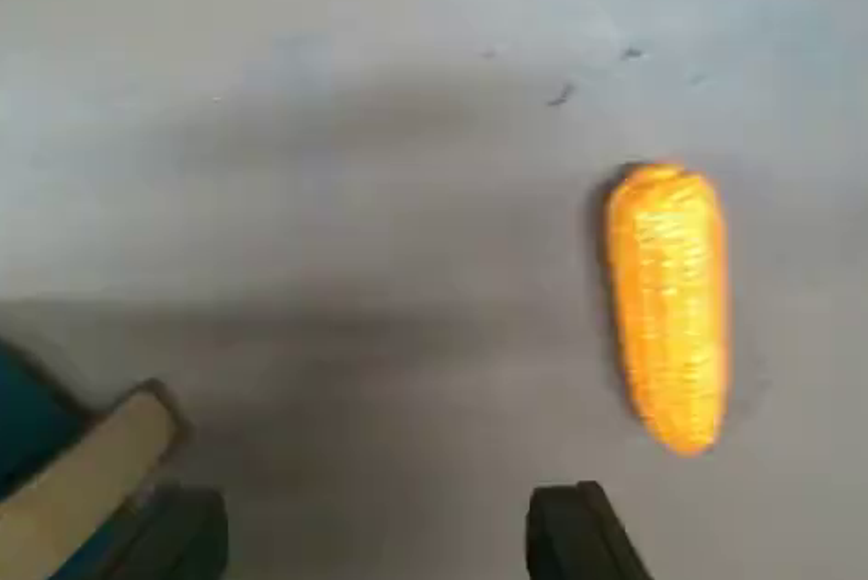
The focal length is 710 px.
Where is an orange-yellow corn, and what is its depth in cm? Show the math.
Position in the image: (666, 234)
Edge pixels: (614, 312), (726, 305)
Span in pixels = √((726 − 614)² + (312 − 305)²) = 112 px
Actual span ≈ 4.6 cm
Depth = focal length × actual span / span in pixels = 710 × 4.6 / 112 = 29.2 cm
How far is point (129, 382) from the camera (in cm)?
37.4
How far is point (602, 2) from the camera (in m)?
0.302
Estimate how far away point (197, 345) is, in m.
0.364
